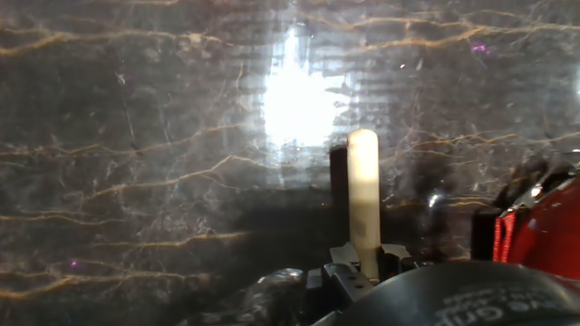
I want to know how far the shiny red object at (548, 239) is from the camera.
approx. 20.7 cm
